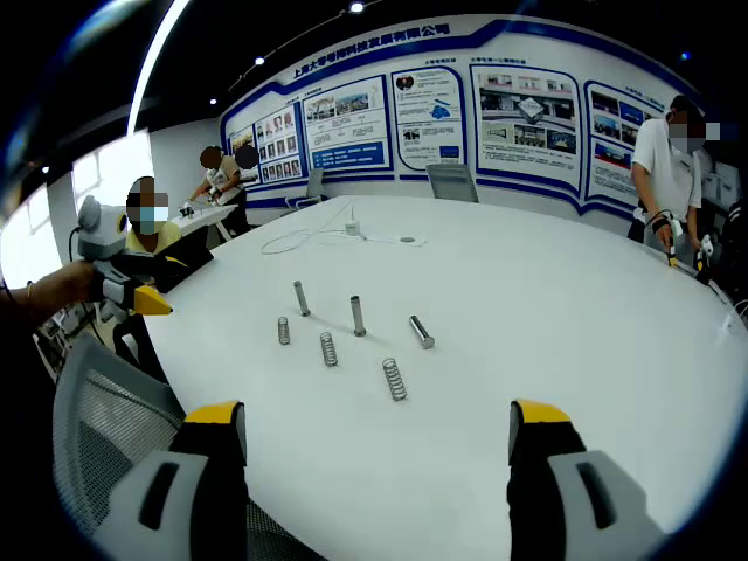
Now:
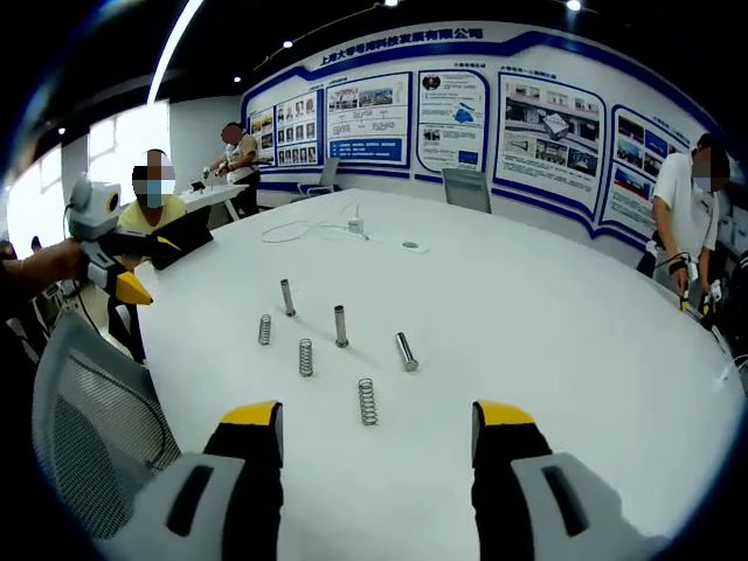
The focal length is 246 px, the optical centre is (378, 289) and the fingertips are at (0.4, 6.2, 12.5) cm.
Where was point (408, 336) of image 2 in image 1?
[421, 317]
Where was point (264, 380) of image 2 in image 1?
[289, 375]
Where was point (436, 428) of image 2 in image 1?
[461, 396]
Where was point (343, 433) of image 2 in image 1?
[371, 413]
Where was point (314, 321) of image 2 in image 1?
[329, 318]
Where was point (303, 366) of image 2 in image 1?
[327, 357]
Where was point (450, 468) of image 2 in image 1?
[481, 448]
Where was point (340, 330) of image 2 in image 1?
[358, 320]
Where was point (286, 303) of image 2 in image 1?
[301, 304]
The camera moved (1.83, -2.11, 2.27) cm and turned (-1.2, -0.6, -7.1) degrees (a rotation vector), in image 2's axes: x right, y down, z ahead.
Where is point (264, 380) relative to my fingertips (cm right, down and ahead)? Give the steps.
Same point in image 1: (289, 375)
Lens distortion: too large to triangulate
Estimated depth ≈ 25.3 cm
Right of the camera ≈ -13.3 cm
Down from the camera ≈ 10.7 cm
Offset = (right, down, depth) - fingertips = (-13.3, 10.7, 25.3) - (0.4, 6.2, 12.5) = (-13.7, 4.5, 12.8) cm
Would the fingertips close on that exact spot? no
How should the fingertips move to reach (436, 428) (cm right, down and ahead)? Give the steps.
Same point in image 1: (461, 396)
Lens distortion: too large to triangulate
Estimated depth ≈ 21.2 cm
Right of the camera ≈ 5.8 cm
Down from the camera ≈ 13.8 cm
Offset = (right, down, depth) - fingertips = (5.8, 13.8, 21.2) - (0.4, 6.2, 12.5) = (5.4, 7.6, 8.7) cm
Would the fingertips close on that exact spot? no
